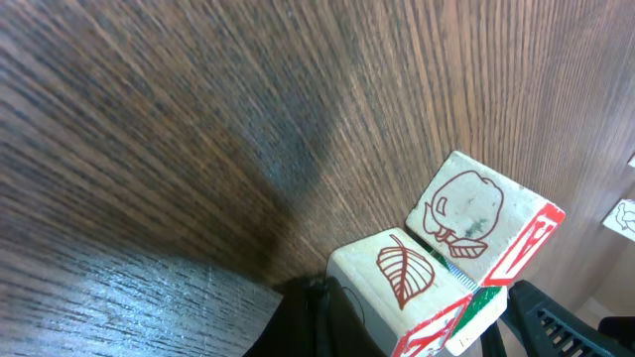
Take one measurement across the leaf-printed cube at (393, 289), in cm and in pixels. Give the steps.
Real span ≈ 4.1 cm
Opposite edges: (347, 245), (446, 339)
Apparent span = sqrt((446 - 347)^2 + (339 - 245)^2) = 137 px
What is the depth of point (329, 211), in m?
0.09
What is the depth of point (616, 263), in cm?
64.6
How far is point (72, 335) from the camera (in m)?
0.06
